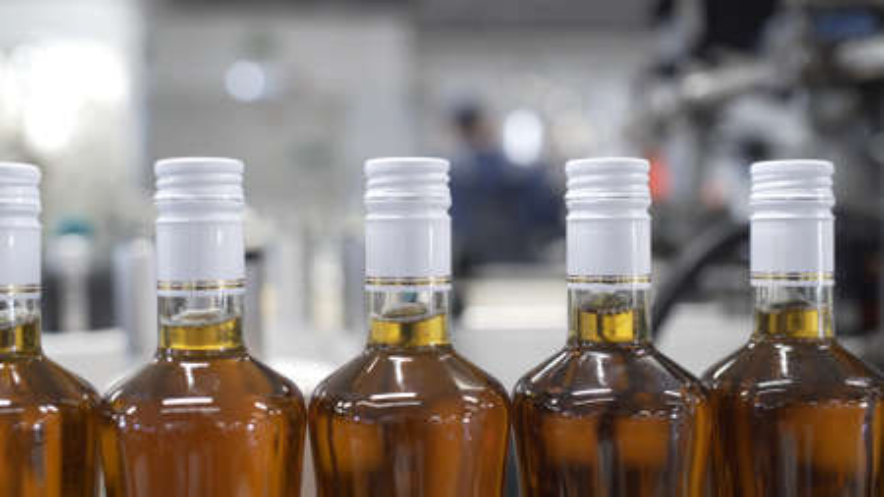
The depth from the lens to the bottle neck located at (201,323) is 545mm.
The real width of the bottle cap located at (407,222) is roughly 30mm.
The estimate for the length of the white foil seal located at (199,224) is 46mm.
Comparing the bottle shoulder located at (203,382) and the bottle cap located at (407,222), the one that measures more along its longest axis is the bottle shoulder.
